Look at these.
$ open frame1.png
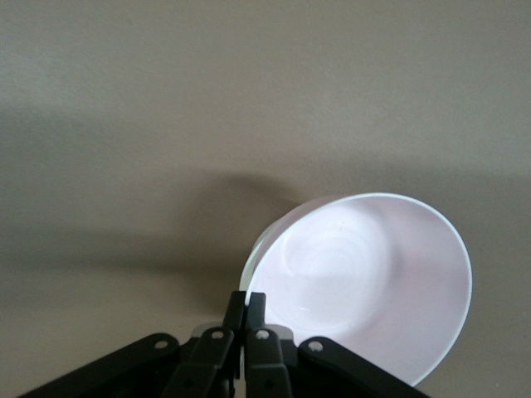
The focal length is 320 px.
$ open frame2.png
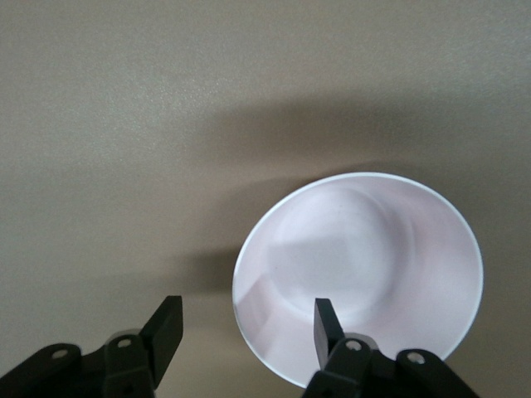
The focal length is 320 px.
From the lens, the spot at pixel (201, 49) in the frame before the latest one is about 22.2 centimeters away.
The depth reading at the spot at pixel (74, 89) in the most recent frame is 17.1 centimeters.
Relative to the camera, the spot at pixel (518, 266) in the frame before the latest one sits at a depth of 30.0 centimeters.
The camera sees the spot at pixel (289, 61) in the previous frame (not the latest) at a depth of 23.2 centimeters.
